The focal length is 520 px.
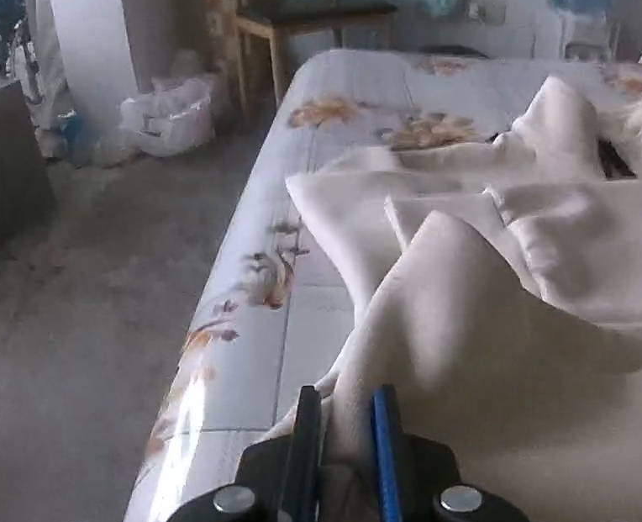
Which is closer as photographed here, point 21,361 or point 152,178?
point 21,361

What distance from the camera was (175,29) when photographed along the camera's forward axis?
5.560 feet

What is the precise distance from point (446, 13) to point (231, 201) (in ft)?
3.908

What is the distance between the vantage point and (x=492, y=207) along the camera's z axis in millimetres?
300

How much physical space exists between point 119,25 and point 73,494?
4.494ft

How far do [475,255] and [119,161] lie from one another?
1.572 meters

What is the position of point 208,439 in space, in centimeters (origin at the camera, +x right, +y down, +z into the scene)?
(-4.9, 7.7, 21.2)

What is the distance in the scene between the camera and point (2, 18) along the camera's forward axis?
143.9cm

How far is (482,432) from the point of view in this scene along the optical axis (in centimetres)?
14.9

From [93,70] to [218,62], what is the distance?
18.28 inches

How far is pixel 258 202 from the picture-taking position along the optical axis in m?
0.373

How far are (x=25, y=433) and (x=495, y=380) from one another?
0.871m

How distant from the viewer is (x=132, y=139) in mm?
1521

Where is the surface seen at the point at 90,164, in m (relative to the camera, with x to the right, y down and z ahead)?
(-0.762, -0.321, 1.567)

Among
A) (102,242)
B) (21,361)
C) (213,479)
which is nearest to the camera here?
(213,479)

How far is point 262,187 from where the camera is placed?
396 millimetres

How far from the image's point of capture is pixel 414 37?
74.23 inches

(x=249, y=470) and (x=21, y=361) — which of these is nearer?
(x=249, y=470)

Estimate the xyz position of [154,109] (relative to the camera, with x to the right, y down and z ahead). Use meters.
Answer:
(-0.519, -0.469, 1.498)

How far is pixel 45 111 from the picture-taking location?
160.8 centimetres

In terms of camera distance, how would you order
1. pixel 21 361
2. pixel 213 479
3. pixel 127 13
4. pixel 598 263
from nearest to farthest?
pixel 213 479
pixel 598 263
pixel 21 361
pixel 127 13

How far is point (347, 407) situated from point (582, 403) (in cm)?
9.2

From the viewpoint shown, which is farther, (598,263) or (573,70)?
(573,70)
